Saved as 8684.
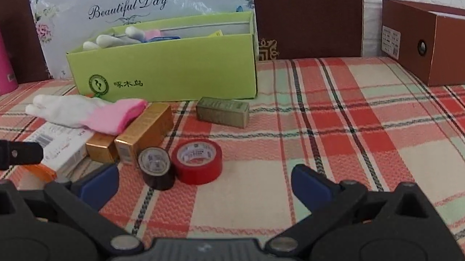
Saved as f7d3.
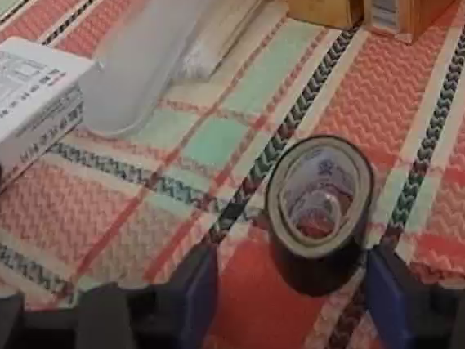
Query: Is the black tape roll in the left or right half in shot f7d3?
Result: right
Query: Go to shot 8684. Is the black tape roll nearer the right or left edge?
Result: left
